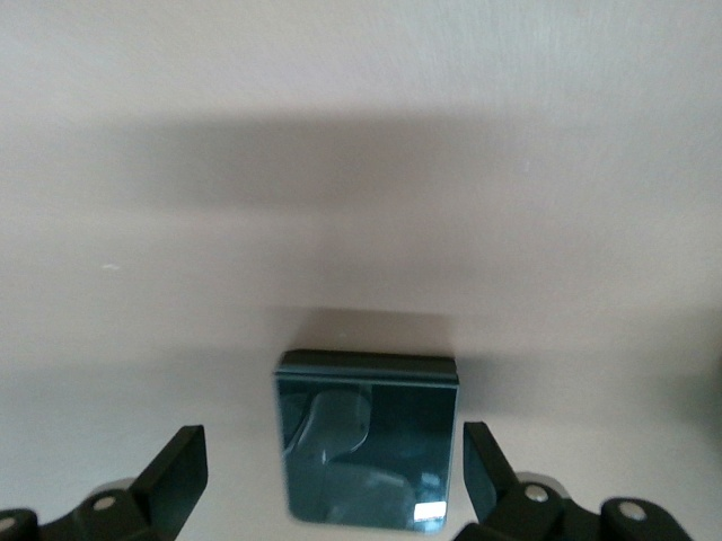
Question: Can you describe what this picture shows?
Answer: A dark, glossy, rounded rectangular object sits against a plain pale surface, with two black gripper fingers reaching in from the bottom corners.

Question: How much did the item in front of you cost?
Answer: I can't tell from the photo.

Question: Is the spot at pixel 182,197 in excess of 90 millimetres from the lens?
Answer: Yes

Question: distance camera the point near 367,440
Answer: Depth: 178 millimetres.

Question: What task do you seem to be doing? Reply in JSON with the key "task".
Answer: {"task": "possibly grasping or releasing a dark glossy object between the gripper fingers"}

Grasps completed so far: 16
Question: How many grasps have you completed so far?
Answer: 16 grasps

